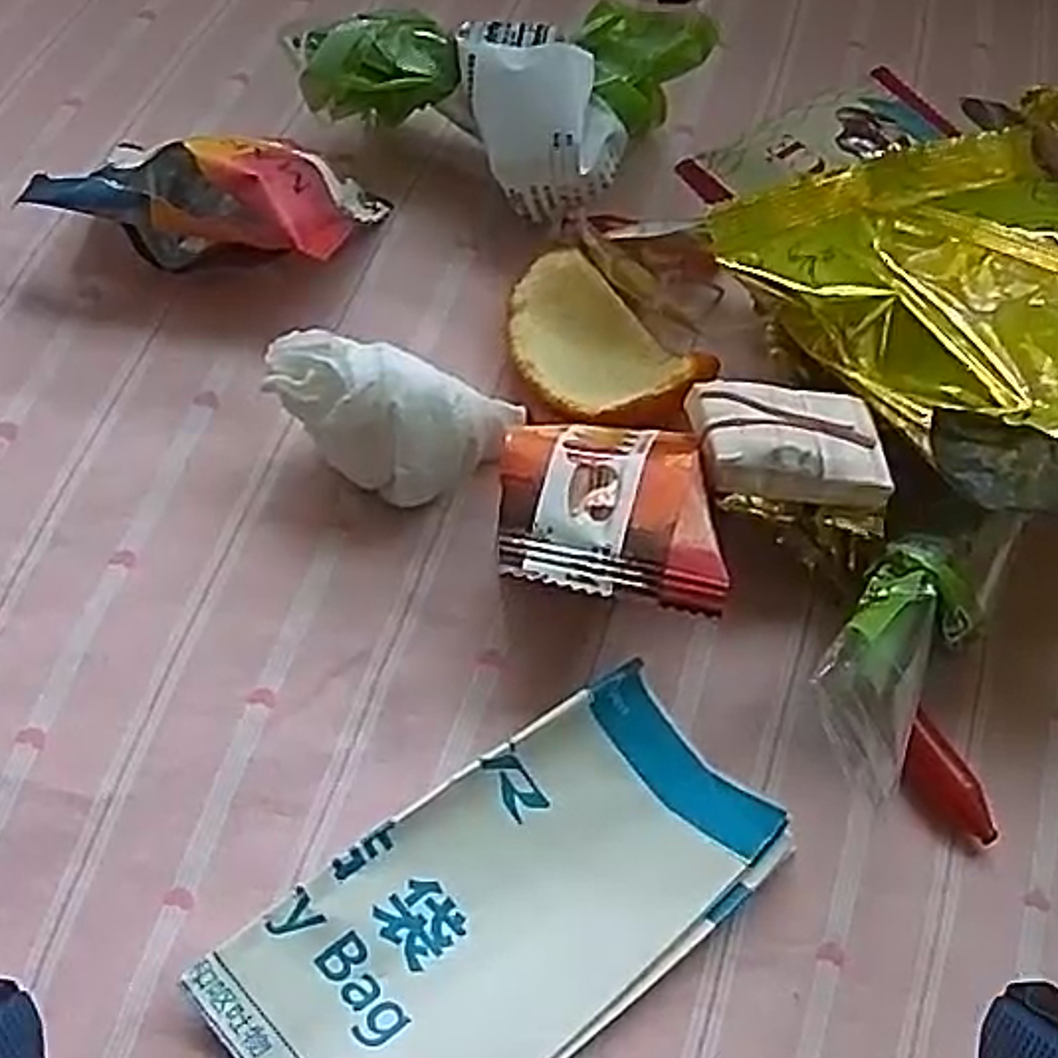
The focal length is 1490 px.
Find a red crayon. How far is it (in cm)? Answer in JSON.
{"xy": [950, 777], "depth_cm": 31.3}
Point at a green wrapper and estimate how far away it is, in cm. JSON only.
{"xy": [900, 619], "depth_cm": 30.1}
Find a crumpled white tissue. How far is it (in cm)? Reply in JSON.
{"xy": [385, 415], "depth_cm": 32.3}
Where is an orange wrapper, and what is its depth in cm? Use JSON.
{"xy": [607, 514], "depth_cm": 30.1}
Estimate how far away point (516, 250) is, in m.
0.39
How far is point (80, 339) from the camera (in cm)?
36.3
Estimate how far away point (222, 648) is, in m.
0.32
